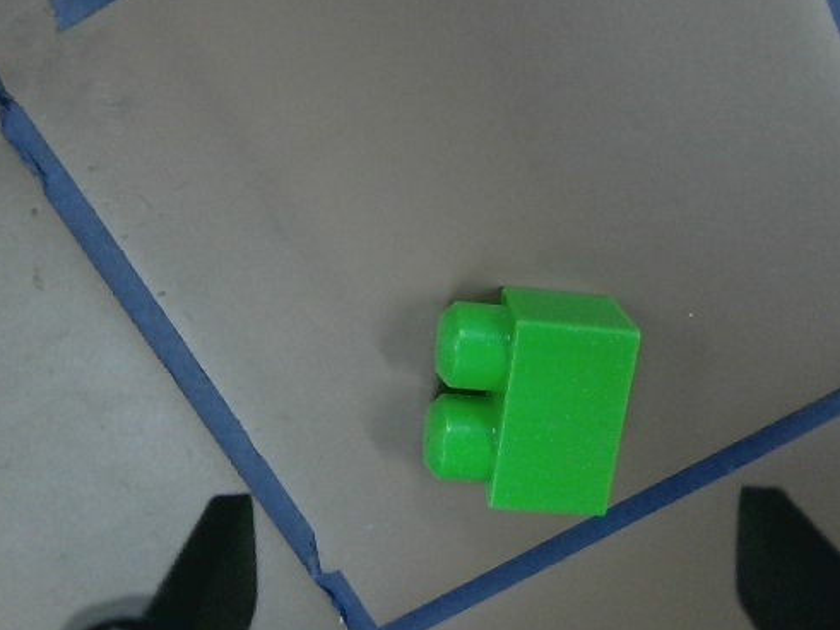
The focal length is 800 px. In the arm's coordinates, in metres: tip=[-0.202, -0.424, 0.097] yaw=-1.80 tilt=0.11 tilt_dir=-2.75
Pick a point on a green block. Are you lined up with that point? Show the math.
Green block: at (538, 367)
Where the gripper would land: (456, 365)
Gap right in the image: about 0.024 m
Gap up in the image: about 0.000 m
Image right, in the arm's axes = (cos(yaw), sin(yaw)) = (cos(-1.80), sin(-1.80)) = (-0.227, -0.974)
Image up, in the arm's axes = (-sin(yaw), cos(yaw)) = (0.974, -0.227)
Move = gap right * image right + gap up * image up = 0.024 * (-0.227, -0.974) + 0.000 * (0.974, -0.227) = (-0.005, -0.023) m
Goal = tip + move = (-0.202, -0.424) + (-0.005, -0.023) = (-0.207, -0.447) m
Length of the move = sqrt((-0.005)^2 + (-0.023)^2) = 0.024 m
Lined up (within 0.02 m)? 0.024 >= 0.02, so no
